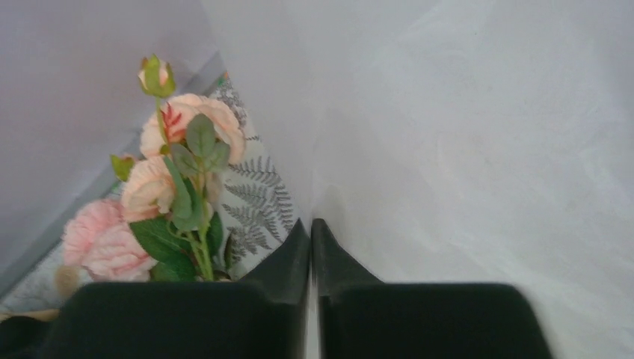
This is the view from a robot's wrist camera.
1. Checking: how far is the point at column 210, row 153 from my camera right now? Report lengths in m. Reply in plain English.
From where the picture was taken, the point at column 210, row 153 is about 0.239 m away.
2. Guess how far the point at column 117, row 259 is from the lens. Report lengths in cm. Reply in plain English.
The depth of the point at column 117, row 259 is 23.3 cm.
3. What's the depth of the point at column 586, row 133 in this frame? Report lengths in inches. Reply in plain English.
The point at column 586, row 133 appears at a camera distance of 7.5 in.
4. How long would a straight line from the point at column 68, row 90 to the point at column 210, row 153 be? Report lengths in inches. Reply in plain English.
The Euclidean distance from the point at column 68, row 90 to the point at column 210, row 153 measures 4.1 in.
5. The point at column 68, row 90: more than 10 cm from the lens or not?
yes
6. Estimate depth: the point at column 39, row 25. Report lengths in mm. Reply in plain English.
Along the camera's viewing axis, the point at column 39, row 25 is 178 mm out.
